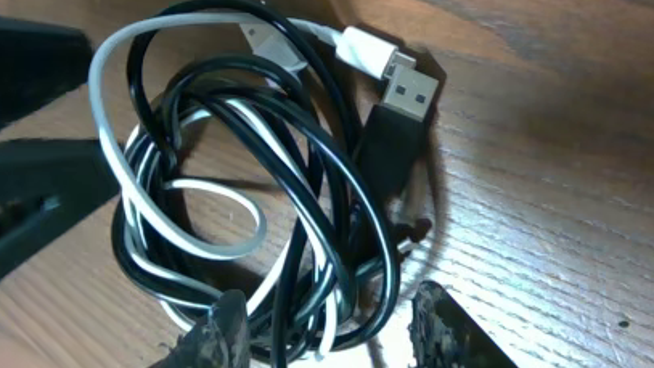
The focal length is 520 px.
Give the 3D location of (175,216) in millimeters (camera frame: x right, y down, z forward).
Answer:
(-57, 12, 196)

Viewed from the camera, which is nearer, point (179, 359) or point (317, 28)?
point (179, 359)

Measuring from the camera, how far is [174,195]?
19.5 centimetres

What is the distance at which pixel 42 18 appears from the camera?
0.732ft

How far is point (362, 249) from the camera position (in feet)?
0.483

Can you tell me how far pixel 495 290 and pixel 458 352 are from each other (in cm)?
7.1

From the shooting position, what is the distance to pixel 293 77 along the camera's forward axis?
145mm

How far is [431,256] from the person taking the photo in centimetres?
14.9

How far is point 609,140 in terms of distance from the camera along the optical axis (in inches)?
4.87

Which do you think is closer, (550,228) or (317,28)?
(550,228)

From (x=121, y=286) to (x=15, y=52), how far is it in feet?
0.372

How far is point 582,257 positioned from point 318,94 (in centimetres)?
8.5

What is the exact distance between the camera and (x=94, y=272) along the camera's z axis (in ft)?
0.730

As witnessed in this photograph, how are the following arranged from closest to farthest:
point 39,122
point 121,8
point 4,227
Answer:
point 4,227 → point 121,8 → point 39,122

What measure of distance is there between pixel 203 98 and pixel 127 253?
0.207 ft

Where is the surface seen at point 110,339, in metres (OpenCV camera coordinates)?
(-0.092, 0.066, 0.222)

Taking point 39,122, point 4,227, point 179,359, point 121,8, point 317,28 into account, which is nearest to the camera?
point 179,359

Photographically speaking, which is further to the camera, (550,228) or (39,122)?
(39,122)

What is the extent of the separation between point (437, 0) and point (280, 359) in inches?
4.11

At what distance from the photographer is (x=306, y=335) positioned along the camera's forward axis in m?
0.148

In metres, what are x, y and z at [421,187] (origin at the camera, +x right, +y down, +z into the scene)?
(0.027, 0.001, 0.148)

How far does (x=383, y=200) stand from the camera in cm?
14.8

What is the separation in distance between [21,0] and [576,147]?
0.777ft
